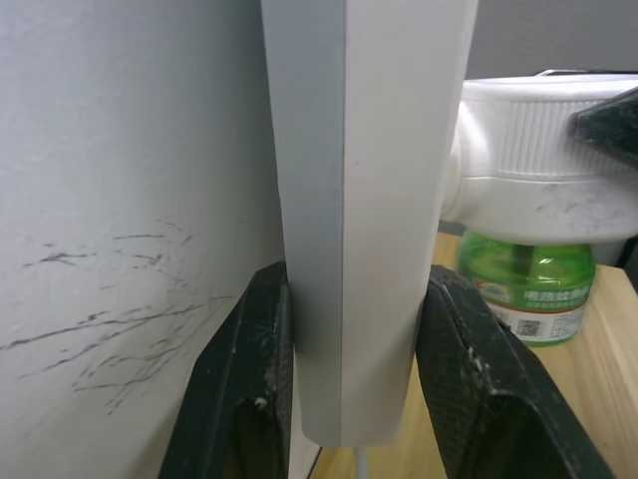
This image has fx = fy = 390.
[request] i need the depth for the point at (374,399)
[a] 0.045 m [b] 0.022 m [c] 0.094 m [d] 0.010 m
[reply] c
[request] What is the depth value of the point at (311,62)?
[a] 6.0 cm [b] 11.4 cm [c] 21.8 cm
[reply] a
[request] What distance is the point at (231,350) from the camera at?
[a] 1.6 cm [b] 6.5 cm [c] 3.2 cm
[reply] b
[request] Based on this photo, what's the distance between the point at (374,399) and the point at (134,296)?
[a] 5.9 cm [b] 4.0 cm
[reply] a
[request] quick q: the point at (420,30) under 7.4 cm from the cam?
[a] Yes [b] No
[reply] a
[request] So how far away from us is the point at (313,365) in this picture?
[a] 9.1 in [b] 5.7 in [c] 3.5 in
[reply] c
